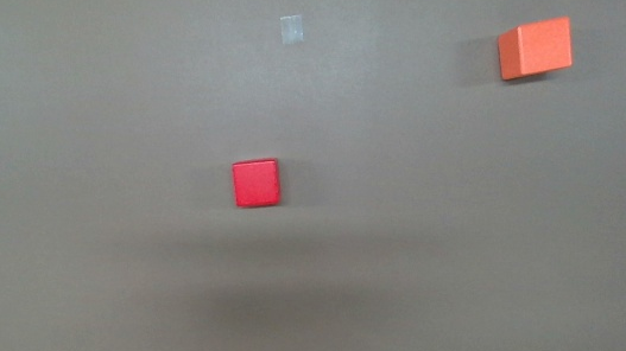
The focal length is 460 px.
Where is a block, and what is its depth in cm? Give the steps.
Location: (536, 48)
Edges: (530, 23), (540, 73)
Span in the image = √((540 − 530)² + (73 − 23)²) = 51 px
Physical span ≈ 5.1 cm
Depth = focal length × physical span ÷ span in the image = 460 × 5.1 ÷ 51 = 46.0 cm
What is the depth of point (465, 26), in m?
0.51
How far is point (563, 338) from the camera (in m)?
0.55
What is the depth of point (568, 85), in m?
0.51
